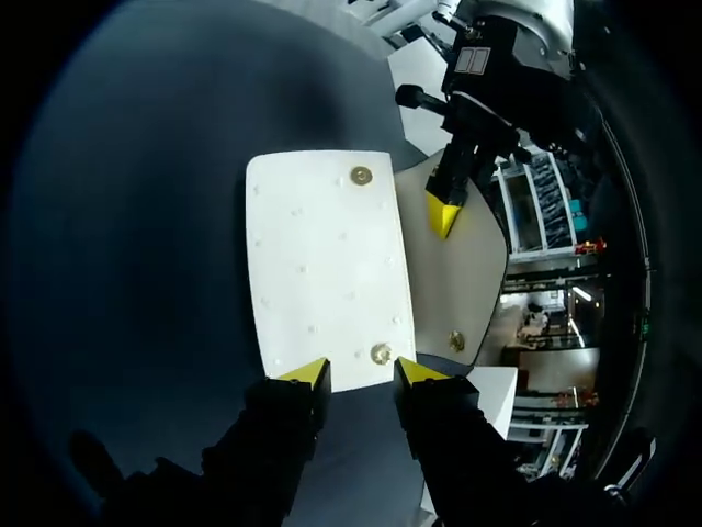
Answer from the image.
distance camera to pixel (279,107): 0.231 m
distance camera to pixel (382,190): 0.199 m
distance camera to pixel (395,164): 0.406 m
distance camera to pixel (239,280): 0.194 m
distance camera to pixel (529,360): 2.759 m
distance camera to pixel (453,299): 0.188 m
